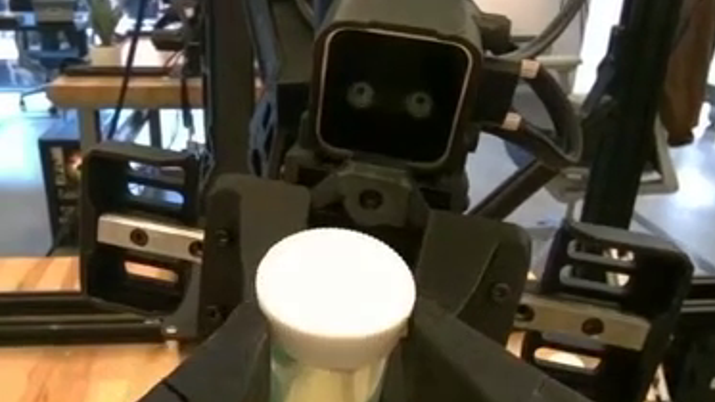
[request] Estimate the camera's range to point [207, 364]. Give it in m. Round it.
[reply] 0.08 m
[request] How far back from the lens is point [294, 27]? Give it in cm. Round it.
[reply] 35 cm
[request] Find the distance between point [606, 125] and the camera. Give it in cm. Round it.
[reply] 59 cm
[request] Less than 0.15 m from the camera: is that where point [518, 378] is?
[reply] yep
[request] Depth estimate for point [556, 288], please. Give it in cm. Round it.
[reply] 20 cm
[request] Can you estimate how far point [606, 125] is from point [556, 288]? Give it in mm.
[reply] 434 mm
